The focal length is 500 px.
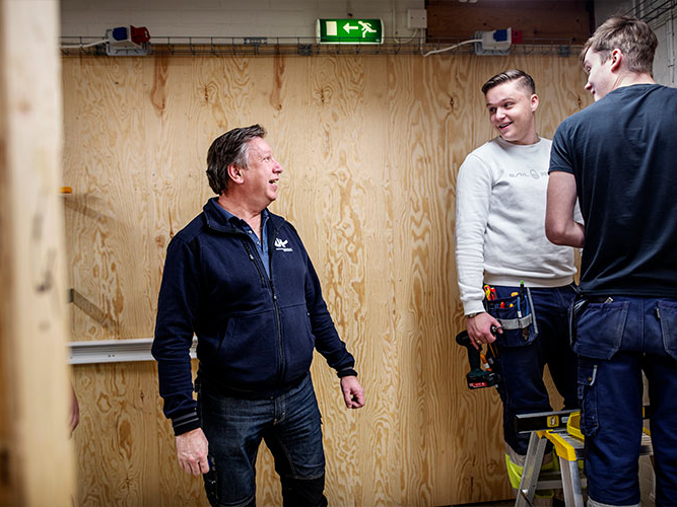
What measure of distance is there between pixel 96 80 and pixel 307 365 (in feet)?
5.37

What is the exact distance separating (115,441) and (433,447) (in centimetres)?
150

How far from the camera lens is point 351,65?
2368mm

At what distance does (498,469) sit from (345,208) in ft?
4.88

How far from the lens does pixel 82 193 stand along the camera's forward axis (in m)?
2.30

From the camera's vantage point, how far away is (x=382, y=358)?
240cm

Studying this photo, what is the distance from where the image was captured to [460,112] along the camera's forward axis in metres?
2.40

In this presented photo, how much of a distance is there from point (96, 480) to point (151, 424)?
0.36 m

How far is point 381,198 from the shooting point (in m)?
2.38

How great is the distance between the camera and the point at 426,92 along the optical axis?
2.39 m

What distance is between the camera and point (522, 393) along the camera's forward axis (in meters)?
1.81

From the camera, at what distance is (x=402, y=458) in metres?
2.42

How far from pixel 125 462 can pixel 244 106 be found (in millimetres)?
1734

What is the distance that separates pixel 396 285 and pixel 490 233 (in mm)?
591

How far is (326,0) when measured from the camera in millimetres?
2366

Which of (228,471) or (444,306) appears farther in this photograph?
(444,306)

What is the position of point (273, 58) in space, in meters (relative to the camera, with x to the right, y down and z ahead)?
(-0.30, -0.91, 2.34)

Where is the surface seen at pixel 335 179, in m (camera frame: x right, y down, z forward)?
(-0.01, -0.35, 2.37)

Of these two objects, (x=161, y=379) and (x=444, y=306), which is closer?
(x=161, y=379)

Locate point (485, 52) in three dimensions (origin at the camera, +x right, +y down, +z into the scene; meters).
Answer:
(0.70, -0.96, 2.36)
